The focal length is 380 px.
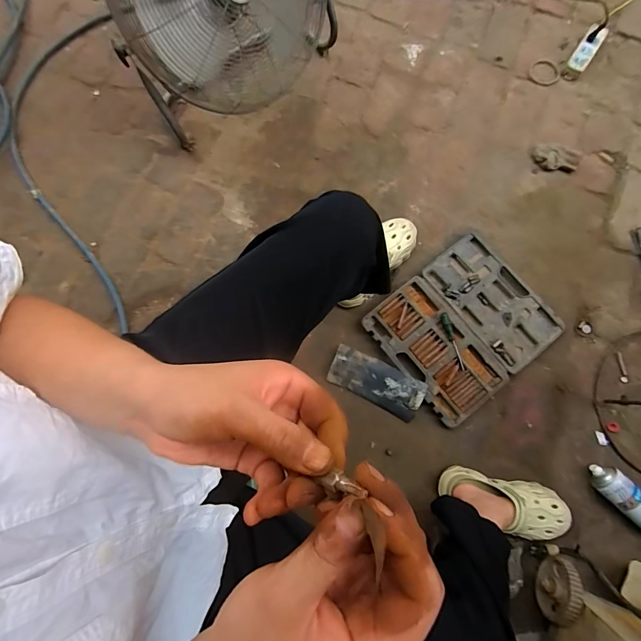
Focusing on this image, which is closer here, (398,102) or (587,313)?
(587,313)

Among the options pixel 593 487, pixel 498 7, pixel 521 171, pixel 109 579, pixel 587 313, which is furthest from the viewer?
pixel 498 7

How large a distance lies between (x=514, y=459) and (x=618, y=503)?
0.700ft

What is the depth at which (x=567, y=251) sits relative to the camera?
990 mm

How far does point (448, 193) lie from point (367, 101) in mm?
361

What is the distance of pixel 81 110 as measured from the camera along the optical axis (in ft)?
3.529

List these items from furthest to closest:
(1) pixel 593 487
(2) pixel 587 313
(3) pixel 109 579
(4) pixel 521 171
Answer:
1. (4) pixel 521 171
2. (2) pixel 587 313
3. (1) pixel 593 487
4. (3) pixel 109 579

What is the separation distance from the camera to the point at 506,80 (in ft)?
3.635

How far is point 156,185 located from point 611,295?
123.2 centimetres

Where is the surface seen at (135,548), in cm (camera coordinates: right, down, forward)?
(-14.0, 17.3, 28.4)

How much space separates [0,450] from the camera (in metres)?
0.207

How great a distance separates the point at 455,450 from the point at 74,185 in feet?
3.934

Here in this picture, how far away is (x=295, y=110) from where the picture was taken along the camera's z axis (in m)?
1.075

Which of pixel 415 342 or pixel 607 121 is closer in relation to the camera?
pixel 415 342

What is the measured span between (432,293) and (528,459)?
0.449m

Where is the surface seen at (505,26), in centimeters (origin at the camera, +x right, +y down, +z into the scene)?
(56.0, -89.2, 114.0)

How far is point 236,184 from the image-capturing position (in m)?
1.042

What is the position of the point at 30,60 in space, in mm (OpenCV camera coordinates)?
(-869, -779, 1127)

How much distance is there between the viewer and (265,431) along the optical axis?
0.192 metres

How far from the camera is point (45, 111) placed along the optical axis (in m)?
1.069

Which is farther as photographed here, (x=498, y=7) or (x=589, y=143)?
(x=498, y=7)

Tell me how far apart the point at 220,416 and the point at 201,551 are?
0.262 meters

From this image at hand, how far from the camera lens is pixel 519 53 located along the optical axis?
111.7 cm
